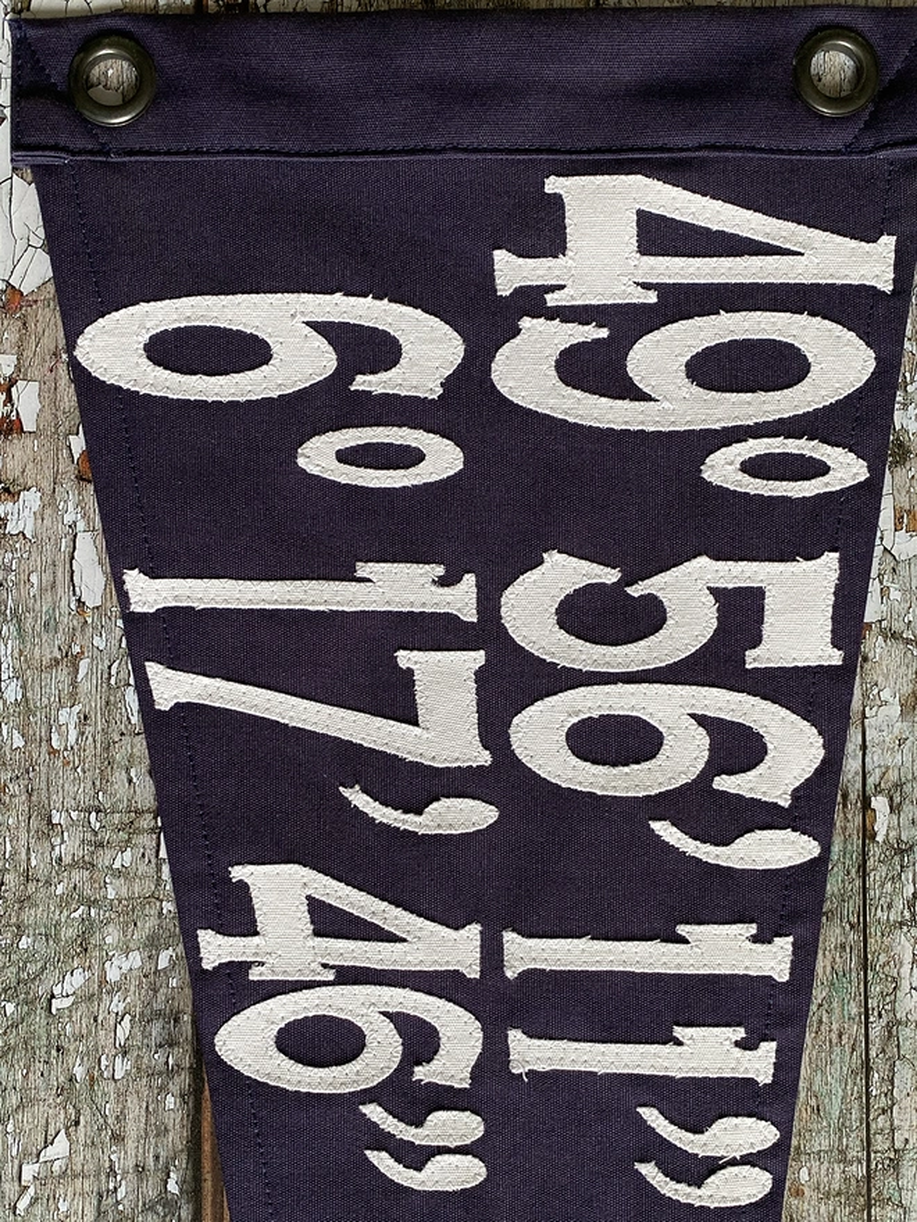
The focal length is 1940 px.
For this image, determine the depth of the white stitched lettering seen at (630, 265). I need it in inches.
18.1 inches
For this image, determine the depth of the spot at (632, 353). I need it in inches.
18.2 inches
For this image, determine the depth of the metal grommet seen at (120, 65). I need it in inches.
18.4 inches
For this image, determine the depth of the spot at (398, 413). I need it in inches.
18.5 inches
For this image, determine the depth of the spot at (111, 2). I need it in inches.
18.7 inches
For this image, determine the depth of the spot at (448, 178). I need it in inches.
18.1 inches
